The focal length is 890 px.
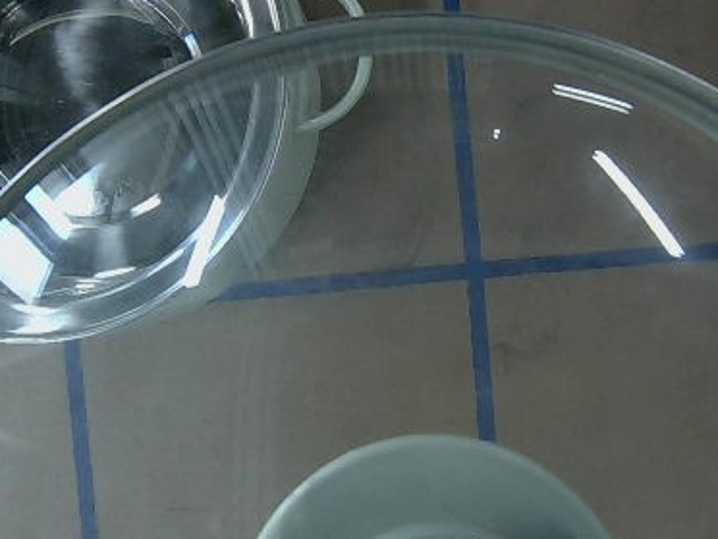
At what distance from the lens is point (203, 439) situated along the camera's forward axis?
1.384ft

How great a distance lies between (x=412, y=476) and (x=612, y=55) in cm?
10.5

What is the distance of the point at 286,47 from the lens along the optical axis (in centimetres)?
20.3

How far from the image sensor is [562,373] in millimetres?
505

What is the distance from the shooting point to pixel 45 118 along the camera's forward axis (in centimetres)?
49.2

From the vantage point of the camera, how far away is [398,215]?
0.486m

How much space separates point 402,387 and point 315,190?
0.136 m

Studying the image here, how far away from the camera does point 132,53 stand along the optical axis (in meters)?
0.486

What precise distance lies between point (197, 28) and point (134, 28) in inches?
1.49

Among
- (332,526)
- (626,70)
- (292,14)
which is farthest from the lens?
(292,14)

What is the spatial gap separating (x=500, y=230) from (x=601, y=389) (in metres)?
0.105

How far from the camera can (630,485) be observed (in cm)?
49.6

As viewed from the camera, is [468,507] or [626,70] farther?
[626,70]

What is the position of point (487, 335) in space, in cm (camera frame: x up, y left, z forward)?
(-3.7, -7.3, 50.8)

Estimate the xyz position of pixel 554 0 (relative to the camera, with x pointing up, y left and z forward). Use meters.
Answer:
(0.154, -0.112, 0.508)

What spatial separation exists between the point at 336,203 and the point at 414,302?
3.24 inches

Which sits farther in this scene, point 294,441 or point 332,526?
point 294,441

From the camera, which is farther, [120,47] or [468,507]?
[120,47]

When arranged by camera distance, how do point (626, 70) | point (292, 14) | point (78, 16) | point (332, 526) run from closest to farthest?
point (332, 526) < point (626, 70) < point (292, 14) < point (78, 16)

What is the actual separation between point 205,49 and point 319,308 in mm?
151

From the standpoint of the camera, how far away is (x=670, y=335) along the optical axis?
1.562 feet

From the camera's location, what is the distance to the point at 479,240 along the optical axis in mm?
500

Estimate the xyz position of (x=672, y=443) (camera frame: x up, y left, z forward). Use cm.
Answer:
(-9.5, -17.1, 48.5)
